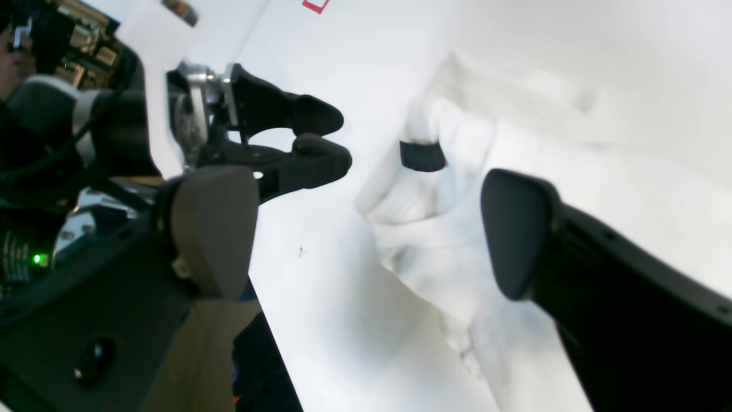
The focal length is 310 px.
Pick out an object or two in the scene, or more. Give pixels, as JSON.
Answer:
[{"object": "tag", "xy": [422, 155]}]

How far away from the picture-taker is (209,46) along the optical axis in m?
0.66
